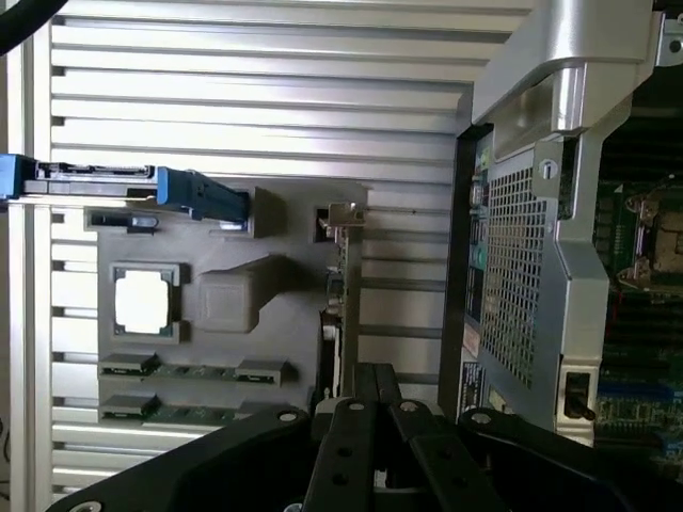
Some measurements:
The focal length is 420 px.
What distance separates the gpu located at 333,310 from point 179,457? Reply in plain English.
Just about 19.1cm.
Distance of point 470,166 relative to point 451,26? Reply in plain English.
Roughly 11.3cm in a straight line.
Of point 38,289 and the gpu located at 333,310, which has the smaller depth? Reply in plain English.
The gpu located at 333,310, by the look of it.
